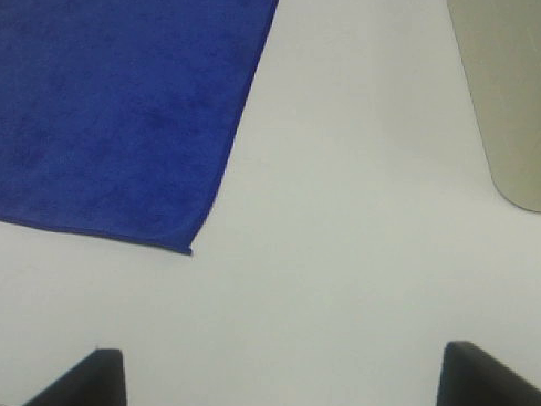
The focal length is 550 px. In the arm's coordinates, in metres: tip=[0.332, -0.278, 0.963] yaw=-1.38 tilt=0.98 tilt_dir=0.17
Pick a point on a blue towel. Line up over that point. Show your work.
Blue towel: at (83, 114)
Going straight down, the gripper lands: below the image
Gap right in the image ≈ -0.142 m
Gap up in the image ≈ 0.292 m
Image right, in the arm's axes = (cos(yaw), sin(yaw)) = (cos(-1.38), sin(-1.38)) = (0.190, -0.982)
Image up, in the arm's axes = (-sin(yaw), cos(yaw)) = (0.982, 0.190)
Move = gap right × image right + gap up × image up = -0.142 × (0.190, -0.982) + 0.292 × (0.982, 0.190) = (0.260, 0.195) m
Goal = tip + move = (0.332, -0.278) + (0.260, 0.195) = (0.592, -0.083) m
Length of the move = √(0.260² + 0.195²) = 0.325 m
Already lined up (within 0.02 m)? 0.325 ≥ 0.02, so no
